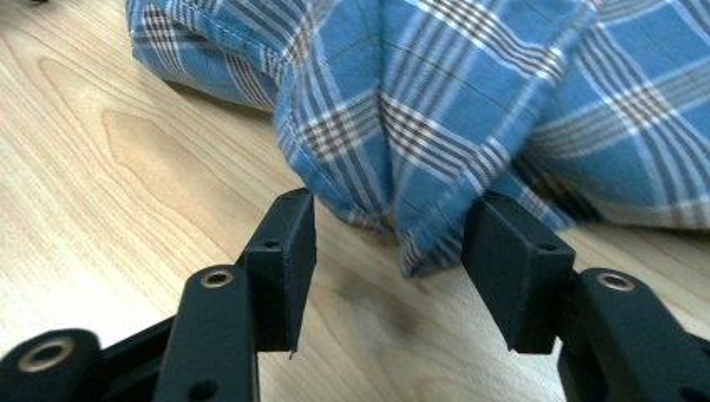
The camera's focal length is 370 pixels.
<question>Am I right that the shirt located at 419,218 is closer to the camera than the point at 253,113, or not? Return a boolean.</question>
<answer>True</answer>
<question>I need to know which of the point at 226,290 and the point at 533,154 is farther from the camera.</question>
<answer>The point at 533,154</answer>
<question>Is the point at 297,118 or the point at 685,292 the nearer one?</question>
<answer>The point at 297,118</answer>
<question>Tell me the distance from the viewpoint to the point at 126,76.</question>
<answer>17.8 cm</answer>
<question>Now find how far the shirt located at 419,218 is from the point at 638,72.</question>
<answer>7.9 cm</answer>
